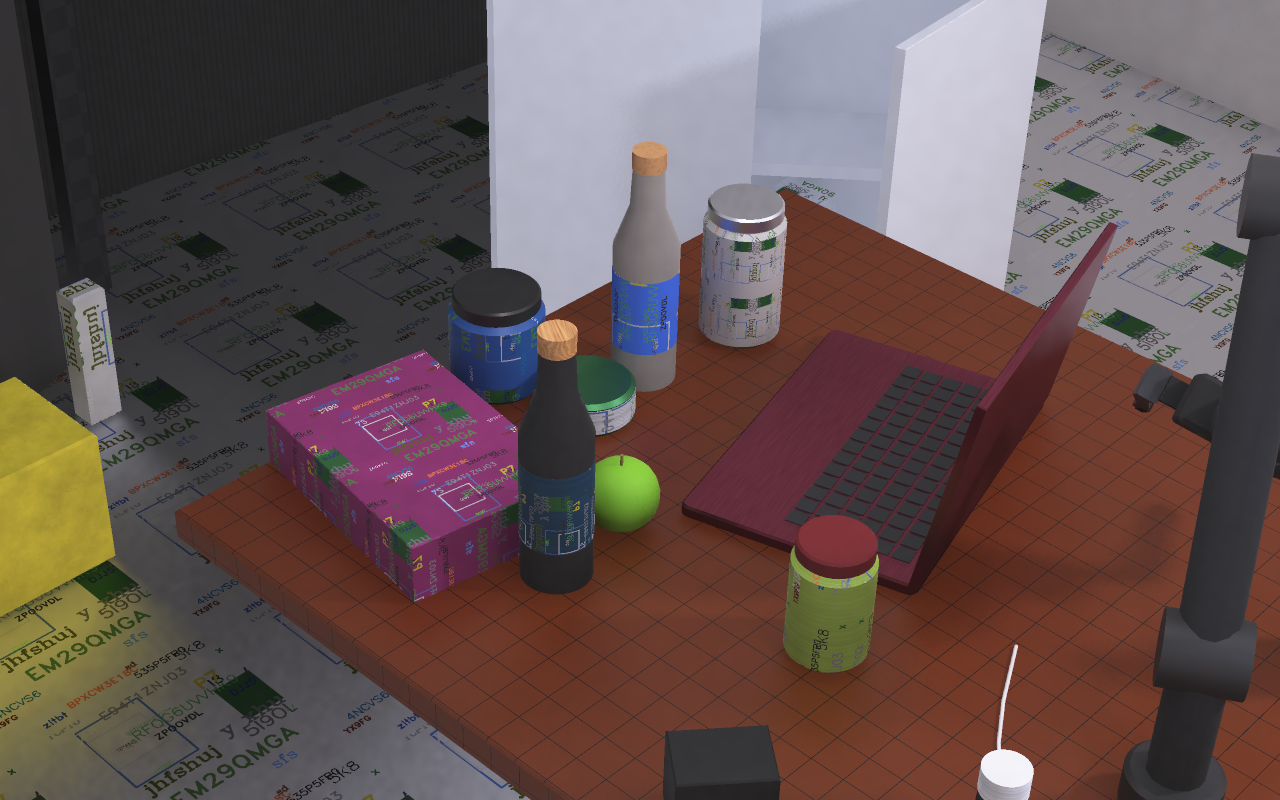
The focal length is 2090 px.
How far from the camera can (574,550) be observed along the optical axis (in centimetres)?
163.7

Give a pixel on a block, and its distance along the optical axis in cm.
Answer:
(720,764), 142.2 cm

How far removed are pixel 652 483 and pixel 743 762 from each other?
0.336 m

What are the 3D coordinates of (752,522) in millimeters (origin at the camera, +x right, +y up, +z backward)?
(93, -101, -1721)

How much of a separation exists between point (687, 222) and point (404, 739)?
0.754m

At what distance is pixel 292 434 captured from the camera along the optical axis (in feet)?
5.676

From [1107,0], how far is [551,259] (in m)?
1.990

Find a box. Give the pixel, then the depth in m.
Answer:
(406, 470), 1.694 m

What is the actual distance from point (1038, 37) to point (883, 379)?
79.2 centimetres

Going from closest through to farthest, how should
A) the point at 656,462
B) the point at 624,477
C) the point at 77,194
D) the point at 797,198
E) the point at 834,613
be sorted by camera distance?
the point at 834,613
the point at 624,477
the point at 656,462
the point at 797,198
the point at 77,194

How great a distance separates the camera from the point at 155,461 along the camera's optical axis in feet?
10.231

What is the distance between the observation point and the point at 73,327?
308.6 centimetres

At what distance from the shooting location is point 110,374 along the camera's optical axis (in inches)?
124.67

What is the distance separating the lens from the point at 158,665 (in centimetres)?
275.5

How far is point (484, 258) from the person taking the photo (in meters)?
3.617

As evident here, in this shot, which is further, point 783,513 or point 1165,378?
point 783,513

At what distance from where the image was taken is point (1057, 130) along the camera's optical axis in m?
4.062

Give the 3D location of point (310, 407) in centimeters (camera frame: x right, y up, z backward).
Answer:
(-27.8, -0.6, -176.2)

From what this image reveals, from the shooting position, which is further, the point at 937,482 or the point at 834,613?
the point at 937,482
